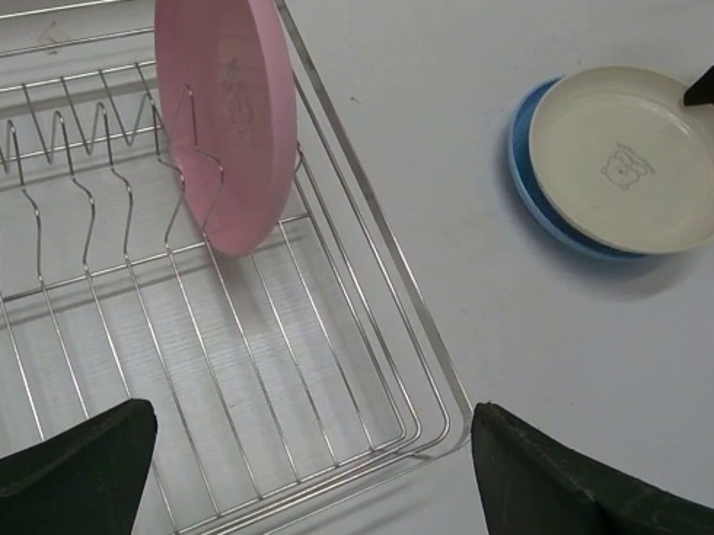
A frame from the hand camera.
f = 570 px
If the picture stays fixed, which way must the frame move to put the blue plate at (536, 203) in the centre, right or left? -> right
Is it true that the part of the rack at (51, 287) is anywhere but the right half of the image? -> yes
